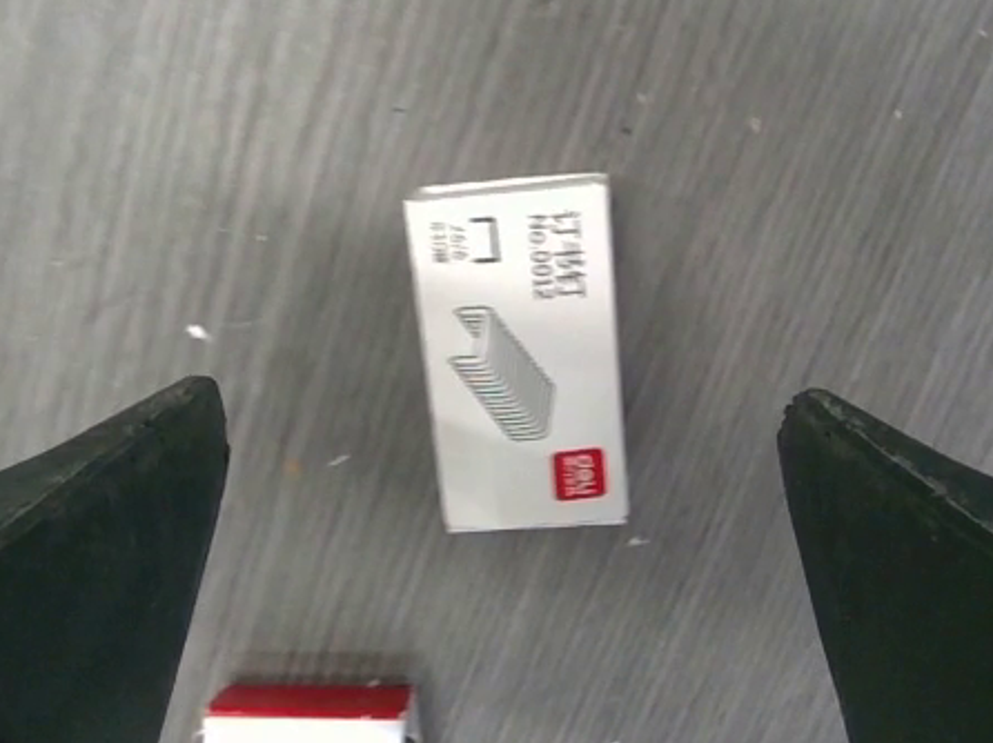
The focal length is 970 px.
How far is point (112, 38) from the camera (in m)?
0.153
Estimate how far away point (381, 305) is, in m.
0.164
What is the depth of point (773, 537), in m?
0.176
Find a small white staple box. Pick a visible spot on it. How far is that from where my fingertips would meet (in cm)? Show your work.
Where the fingertips would meet: pixel (498, 409), depth ≈ 14.9 cm
Small white staple box: pixel (513, 268), depth ≈ 14.7 cm
Forward = object depth - fingertip depth = 14.7 - 14.9 = -0.2 cm
Right of the fingertips ≈ 0.2 cm
Down from the fingertips ≈ -2.2 cm
Total distance = √(forward² + right² + down²) = √((-0.2)² + 0.2² + (-2.2)²) = 2.2 cm
